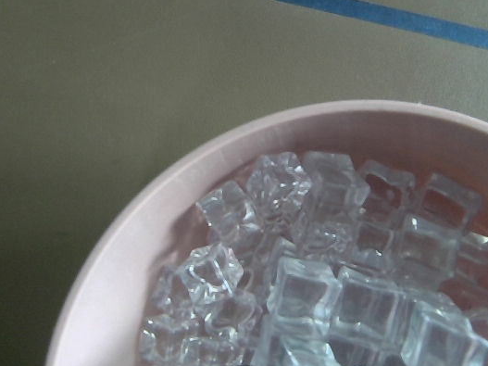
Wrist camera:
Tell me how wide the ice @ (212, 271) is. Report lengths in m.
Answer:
0.023m.
